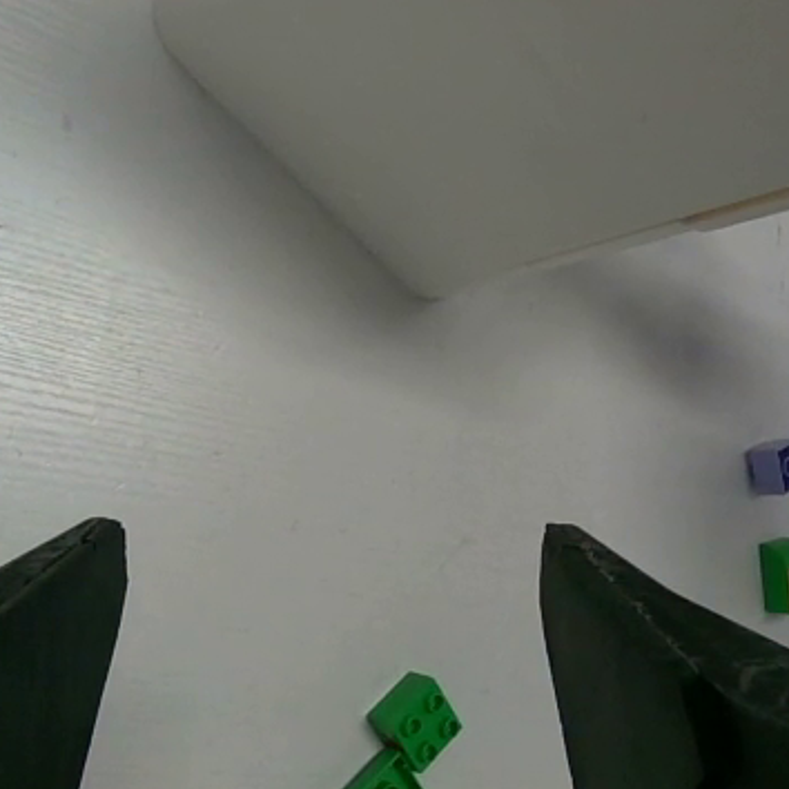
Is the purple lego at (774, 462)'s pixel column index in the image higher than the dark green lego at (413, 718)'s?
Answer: yes
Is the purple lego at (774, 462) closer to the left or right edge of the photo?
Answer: right
